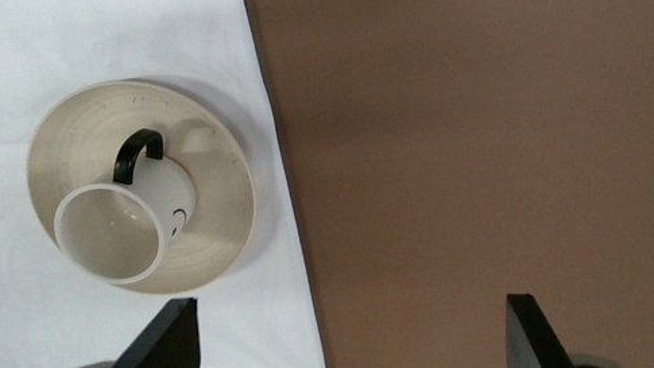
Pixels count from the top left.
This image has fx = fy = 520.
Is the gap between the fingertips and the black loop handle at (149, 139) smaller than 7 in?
no
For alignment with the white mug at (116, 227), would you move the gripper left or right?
Pretty sure it's left.
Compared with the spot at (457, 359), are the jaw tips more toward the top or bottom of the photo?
The jaw tips are nearer the top of the photo than the spot at (457, 359).
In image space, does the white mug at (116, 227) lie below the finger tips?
No.
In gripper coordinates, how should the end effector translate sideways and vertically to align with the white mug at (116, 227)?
Shift 0.258 m left and 0.093 m down.
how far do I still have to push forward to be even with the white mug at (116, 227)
Approximately 0.351 m.
